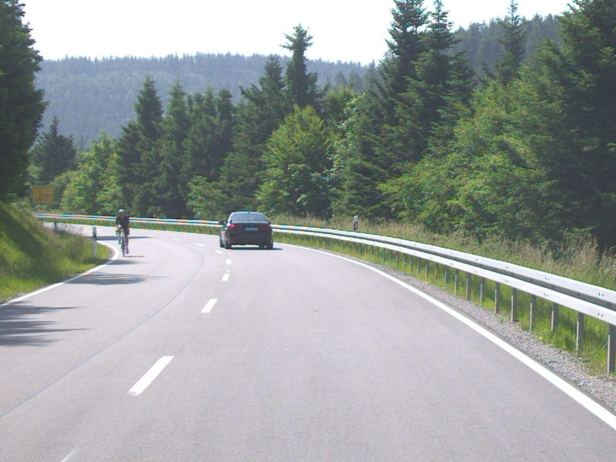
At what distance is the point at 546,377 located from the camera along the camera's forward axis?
16564mm

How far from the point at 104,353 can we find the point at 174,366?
6.34 feet

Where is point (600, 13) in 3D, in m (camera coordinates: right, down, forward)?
(8.35, -6.17, 51.69)

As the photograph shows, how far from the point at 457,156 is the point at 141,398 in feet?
203

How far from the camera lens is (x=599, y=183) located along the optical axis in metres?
51.3

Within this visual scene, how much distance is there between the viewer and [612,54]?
50873 millimetres

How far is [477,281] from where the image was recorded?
33432 millimetres

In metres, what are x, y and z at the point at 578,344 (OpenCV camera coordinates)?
(2.99, 1.25, 20.06)

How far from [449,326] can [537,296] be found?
120 inches

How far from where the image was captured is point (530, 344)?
20.6 metres

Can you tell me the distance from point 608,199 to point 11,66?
69.1ft

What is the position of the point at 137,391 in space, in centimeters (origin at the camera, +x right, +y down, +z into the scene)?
(-143, 134, 1539)

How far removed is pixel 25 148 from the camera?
199ft

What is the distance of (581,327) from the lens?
69.5 ft

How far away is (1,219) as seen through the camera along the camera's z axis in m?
54.3

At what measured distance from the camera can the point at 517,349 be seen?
1955 centimetres

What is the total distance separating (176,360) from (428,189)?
57.5m
